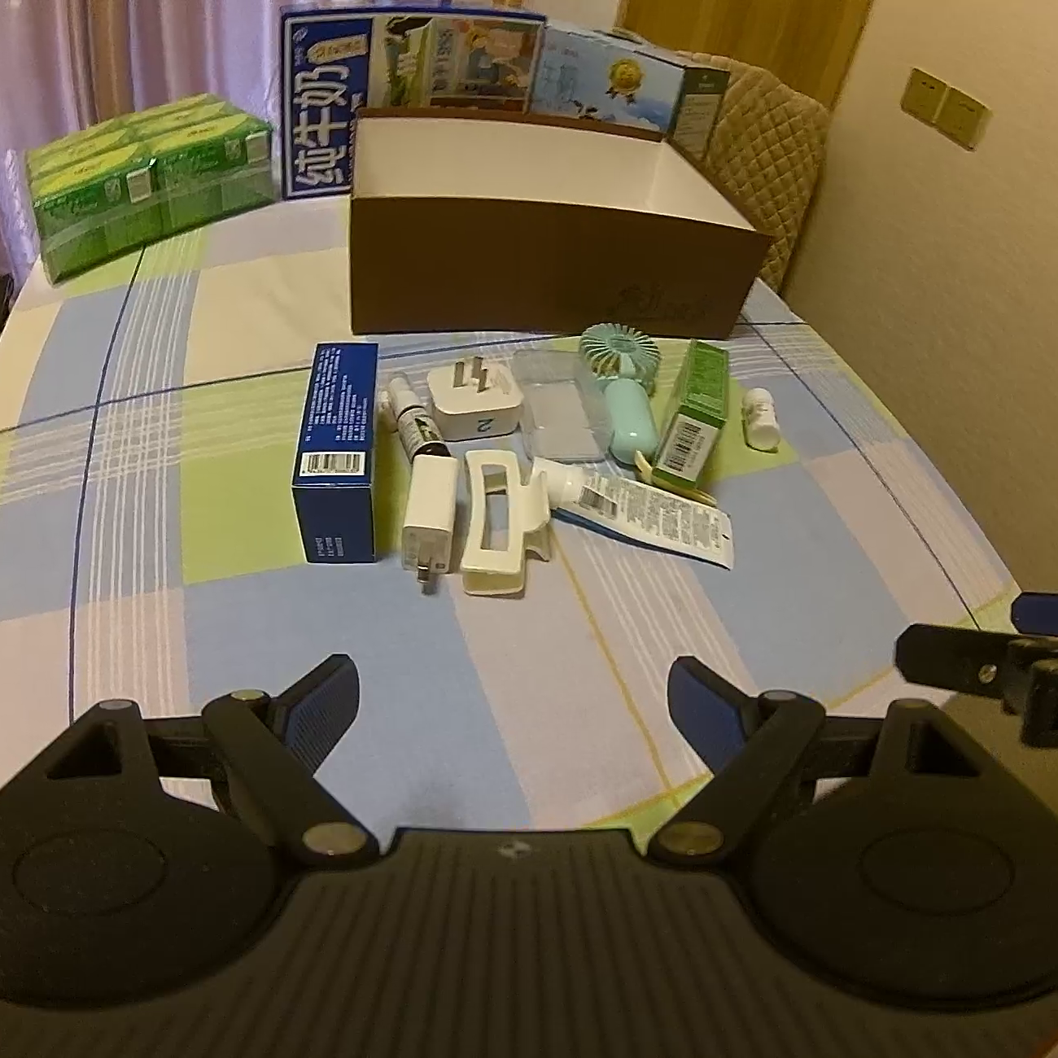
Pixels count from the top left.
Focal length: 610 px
Which way should the gripper drift, left or right, to bump into the blue box seen at column 334, row 452?

Left

Seen from the reverse side of a transparent slide of this photo, which side of the mint hand fan is the white charger on: right or left?

Right

Splitting the photo down the middle, which half would be safe to throw away if the blue box seen at column 334, row 452 is needed, right or left?

Right

If the two objects switched spots, which would shift left in the camera's view, the white charger or the white tube?

The white tube

To bring the white tube horizontally closer to the square plug, is moving it leftward in the image the wrong way?

No

In which direction, leftward or rightward from the camera, would a sideways sweep of the square plug bring it into contact with the small white bottle seen at column 760, row 417?

Rightward

